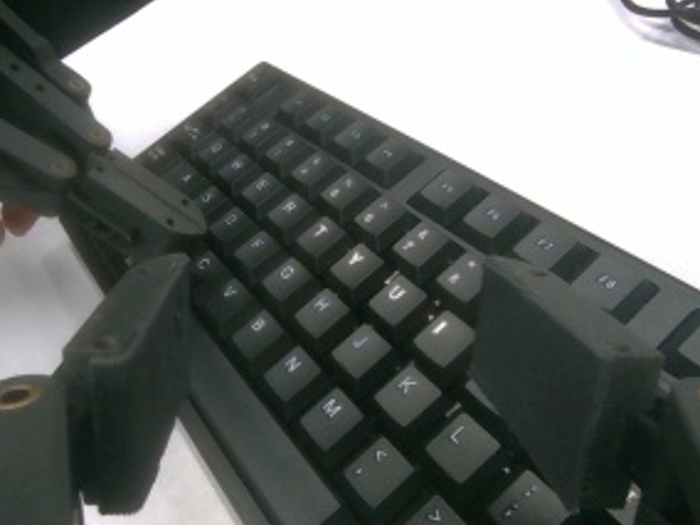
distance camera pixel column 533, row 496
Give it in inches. 5.0 inches
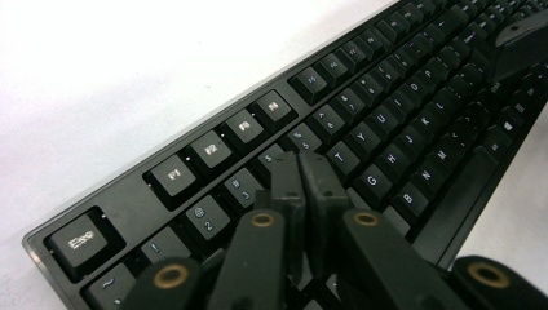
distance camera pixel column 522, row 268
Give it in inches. 6.3 inches
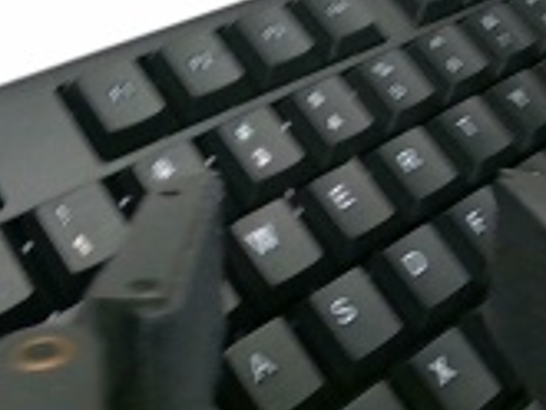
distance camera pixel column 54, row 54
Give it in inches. 6.6 inches
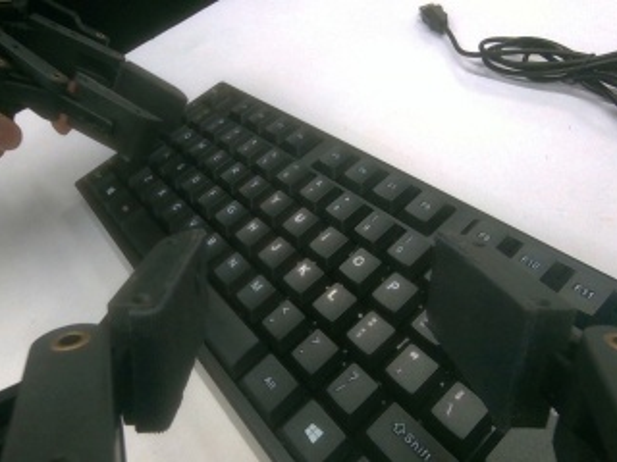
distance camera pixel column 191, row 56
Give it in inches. 15.2 inches
